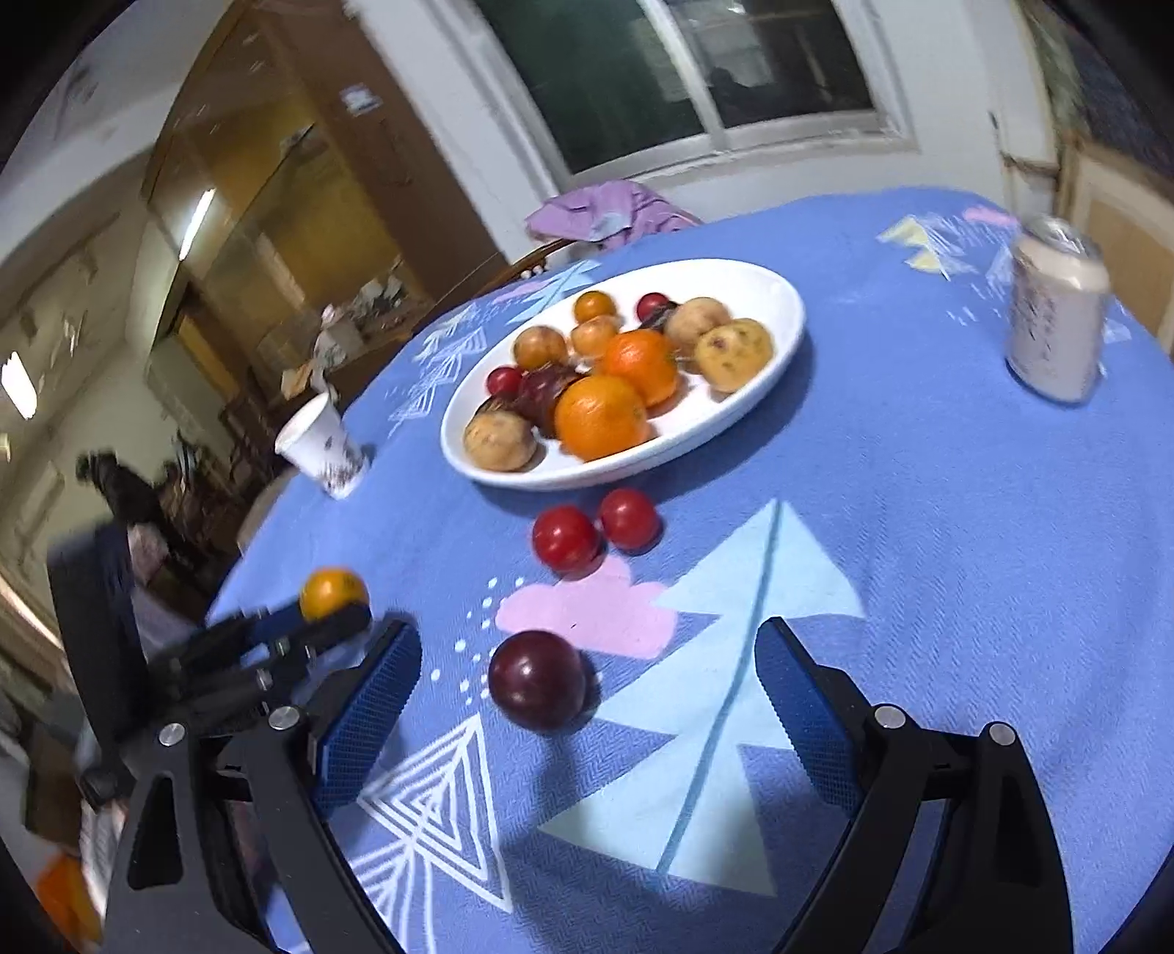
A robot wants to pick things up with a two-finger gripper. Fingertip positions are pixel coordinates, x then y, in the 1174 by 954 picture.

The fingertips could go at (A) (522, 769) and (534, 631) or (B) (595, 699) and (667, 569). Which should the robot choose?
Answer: A

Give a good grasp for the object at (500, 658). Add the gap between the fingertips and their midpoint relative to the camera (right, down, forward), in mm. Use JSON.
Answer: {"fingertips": [[509, 751], [592, 630]], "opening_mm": 61, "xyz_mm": [-15, 76, 170]}

